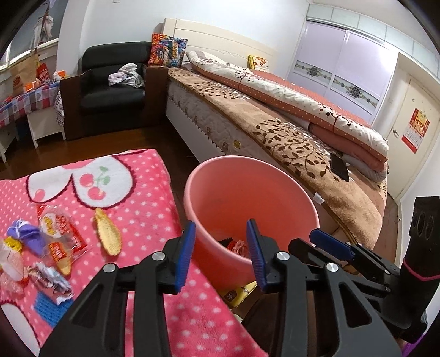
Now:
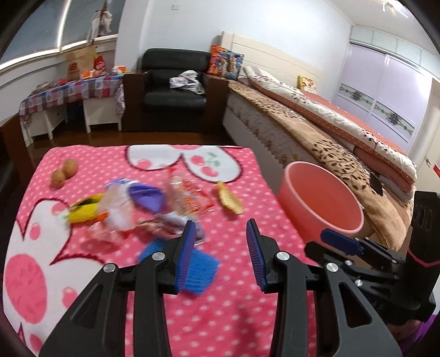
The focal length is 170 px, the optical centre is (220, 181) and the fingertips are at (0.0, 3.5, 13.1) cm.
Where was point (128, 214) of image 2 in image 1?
[14, 266]
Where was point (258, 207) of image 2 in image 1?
[147, 238]
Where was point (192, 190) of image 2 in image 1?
[67, 227]
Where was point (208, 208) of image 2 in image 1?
[78, 250]
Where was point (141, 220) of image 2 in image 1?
[28, 269]
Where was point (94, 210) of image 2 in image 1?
out of view
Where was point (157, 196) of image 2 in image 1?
[39, 238]
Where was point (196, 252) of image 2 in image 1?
[63, 307]
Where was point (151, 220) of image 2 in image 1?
[33, 269]
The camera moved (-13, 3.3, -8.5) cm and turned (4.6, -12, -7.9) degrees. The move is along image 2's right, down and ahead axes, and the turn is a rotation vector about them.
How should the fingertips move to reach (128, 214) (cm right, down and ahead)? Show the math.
In image 1: (14, 266)
Lens distortion: too large to triangulate
Depth by eye ≈ 18.4 cm
Right of the camera ≈ -11.4 cm
Down from the camera ≈ 4.2 cm
From the fingertips = (right, down, depth) − fingertips = (-11.4, 4.2, 18.4) − (0.0, 3.5, 13.1) = (-11.4, 0.7, 5.3) cm
Would the fingertips close on that exact spot? no
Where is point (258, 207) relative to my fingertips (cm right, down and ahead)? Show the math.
In image 1: (147, 238)
Lens distortion: too large to triangulate
Depth by eye ≈ 28.8 cm
Right of the camera ≈ 6.7 cm
Down from the camera ≈ 4.6 cm
From the fingertips = (right, down, depth) − fingertips = (6.7, 4.6, 28.8) − (0.0, 3.5, 13.1) = (6.7, 1.1, 15.7) cm
Would the fingertips close on that exact spot? no
